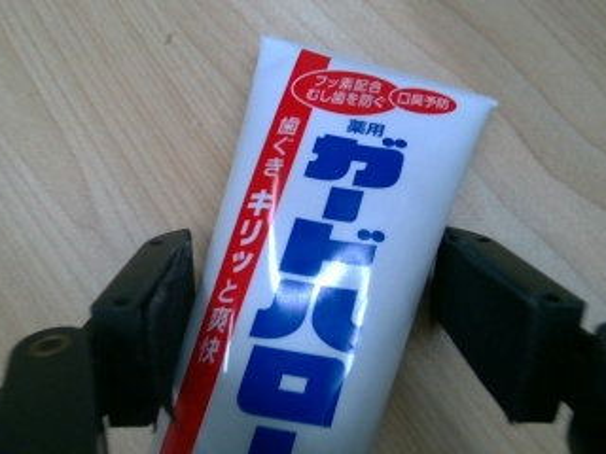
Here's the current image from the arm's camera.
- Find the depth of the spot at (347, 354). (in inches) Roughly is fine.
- ~3 in
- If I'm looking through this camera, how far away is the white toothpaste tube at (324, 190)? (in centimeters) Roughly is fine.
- ~8 cm
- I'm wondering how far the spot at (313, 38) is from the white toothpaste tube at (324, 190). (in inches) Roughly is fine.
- ~2 in
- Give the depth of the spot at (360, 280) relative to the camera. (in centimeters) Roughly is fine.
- ~8 cm
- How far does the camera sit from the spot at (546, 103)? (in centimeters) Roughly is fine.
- ~12 cm
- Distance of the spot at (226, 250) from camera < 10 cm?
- yes
